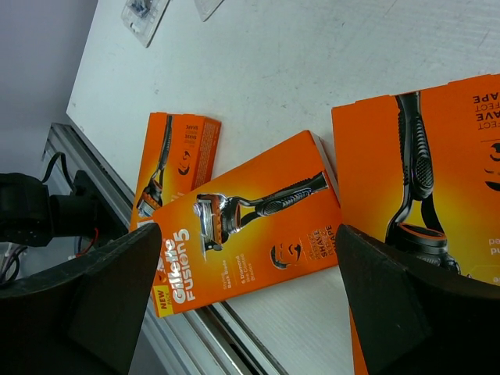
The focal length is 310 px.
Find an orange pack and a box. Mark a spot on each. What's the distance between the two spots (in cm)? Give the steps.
Orange pack: pixel (254, 230), depth ≈ 24.5 cm
Box: pixel (419, 151), depth ≈ 17.2 cm
Offset across the image ≈ 10.6 cm
Depth offset = 24.5 - 17.2 = 7.3 cm
Straight-line distance = √(offset across the image² + depth offset²) = √(10.6² + 7.3²) = 12.9 cm
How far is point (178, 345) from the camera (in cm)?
34.4
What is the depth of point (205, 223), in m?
0.272
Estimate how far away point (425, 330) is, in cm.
7.2
